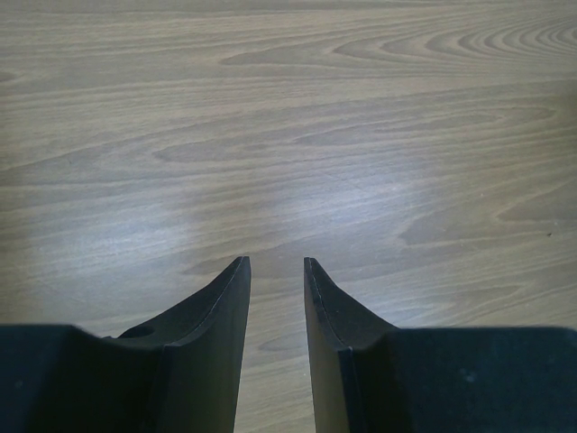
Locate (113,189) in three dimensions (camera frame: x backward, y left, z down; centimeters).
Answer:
(-26.7, 13.5, -2.4)

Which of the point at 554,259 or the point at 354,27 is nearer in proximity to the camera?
the point at 354,27

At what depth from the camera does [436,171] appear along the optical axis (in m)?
0.326

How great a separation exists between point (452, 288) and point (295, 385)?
16.9cm

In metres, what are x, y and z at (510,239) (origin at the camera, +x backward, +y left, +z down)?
(-0.344, -0.217, 0.018)

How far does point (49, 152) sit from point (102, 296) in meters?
0.114

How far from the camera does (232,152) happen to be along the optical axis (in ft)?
0.939

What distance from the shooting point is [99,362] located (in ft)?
0.133

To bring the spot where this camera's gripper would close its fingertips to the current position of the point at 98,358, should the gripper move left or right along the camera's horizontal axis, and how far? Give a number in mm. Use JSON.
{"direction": "left", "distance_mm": 16}

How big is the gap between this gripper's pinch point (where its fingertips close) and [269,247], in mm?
144

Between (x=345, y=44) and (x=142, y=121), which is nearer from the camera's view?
(x=142, y=121)

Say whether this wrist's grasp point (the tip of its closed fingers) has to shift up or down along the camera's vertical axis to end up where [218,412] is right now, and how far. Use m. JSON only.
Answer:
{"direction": "down", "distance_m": 0.030}

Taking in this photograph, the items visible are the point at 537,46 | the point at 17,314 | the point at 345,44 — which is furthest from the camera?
the point at 537,46

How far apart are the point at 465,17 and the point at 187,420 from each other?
40.0 cm

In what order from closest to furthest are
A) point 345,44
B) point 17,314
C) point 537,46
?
point 17,314 < point 345,44 < point 537,46

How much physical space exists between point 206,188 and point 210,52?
110 millimetres

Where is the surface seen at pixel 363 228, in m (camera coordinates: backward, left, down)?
(-0.310, -0.064, 0.007)

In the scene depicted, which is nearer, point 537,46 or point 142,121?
point 142,121

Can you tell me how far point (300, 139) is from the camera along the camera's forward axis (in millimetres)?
298

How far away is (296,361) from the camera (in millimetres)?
297

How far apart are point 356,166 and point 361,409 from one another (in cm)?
27.4

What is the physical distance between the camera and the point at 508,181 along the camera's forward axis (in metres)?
0.344

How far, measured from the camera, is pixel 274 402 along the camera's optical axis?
0.293 meters

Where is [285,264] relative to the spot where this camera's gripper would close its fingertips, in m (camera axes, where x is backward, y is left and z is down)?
(-0.146, -0.002, 0.018)

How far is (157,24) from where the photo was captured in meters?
0.274

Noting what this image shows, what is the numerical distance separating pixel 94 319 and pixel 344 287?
0.657 ft

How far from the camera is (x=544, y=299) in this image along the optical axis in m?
0.354
